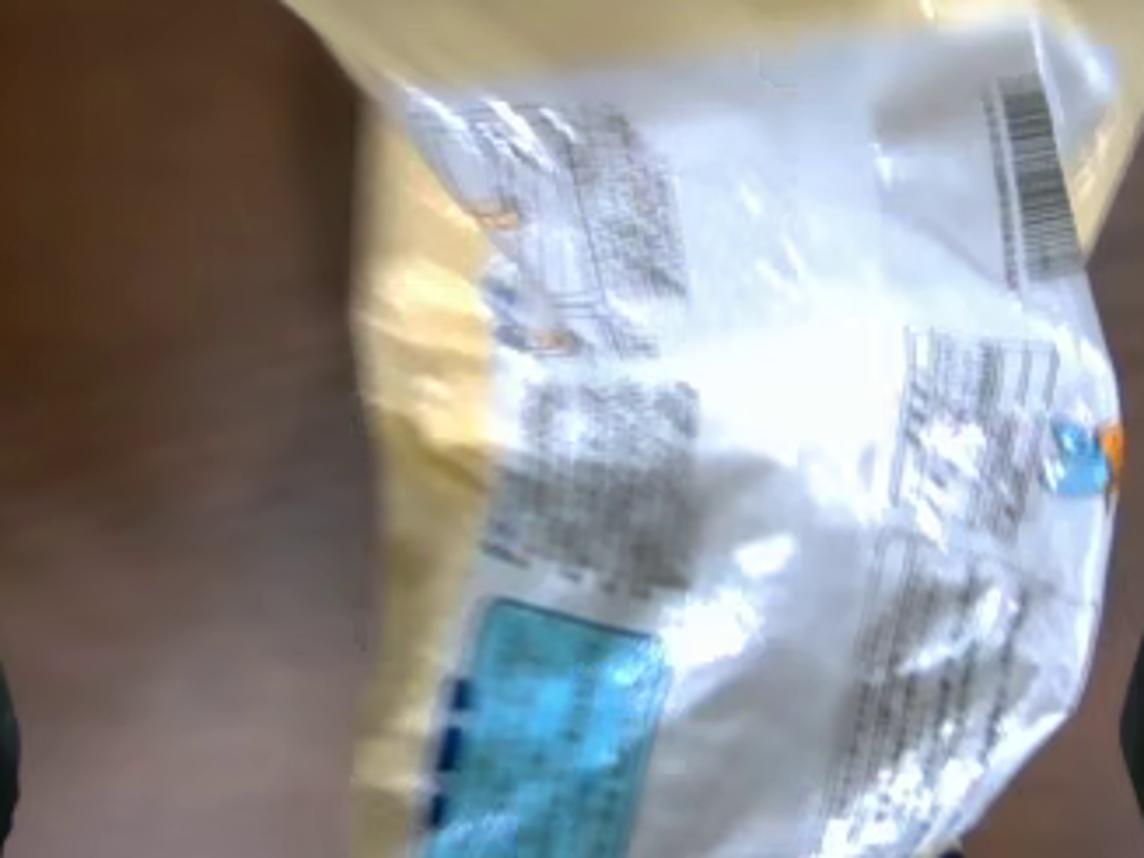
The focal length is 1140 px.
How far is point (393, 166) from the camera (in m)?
0.165
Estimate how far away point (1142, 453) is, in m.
0.201
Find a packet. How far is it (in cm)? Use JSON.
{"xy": [764, 89], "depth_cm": 15.3}
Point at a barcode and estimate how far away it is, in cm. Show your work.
Pixel: (1044, 260)
Endpoints: (1027, 81), (1046, 279)
Apparent span = √((1046 − 1027)² + (279 − 81)²) = 199 px
Real span ≈ 2.8 cm
Depth = focal length × real span ÷ apparent span = 1140 × 2.8 ÷ 199 = 16.0 cm
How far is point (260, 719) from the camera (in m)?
0.263
